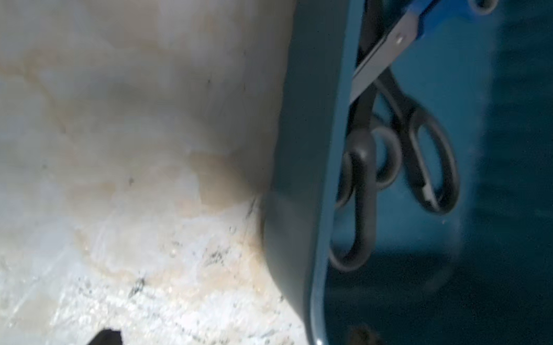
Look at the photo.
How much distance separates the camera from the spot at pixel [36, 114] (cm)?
13.0 cm.
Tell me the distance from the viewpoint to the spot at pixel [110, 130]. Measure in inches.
5.6 in.
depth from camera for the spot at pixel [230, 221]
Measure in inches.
6.8 in.
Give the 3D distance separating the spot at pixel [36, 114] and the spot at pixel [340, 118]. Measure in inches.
4.6 in.
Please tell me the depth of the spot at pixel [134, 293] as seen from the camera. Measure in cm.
15.8 cm.
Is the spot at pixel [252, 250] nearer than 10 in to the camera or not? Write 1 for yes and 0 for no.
1
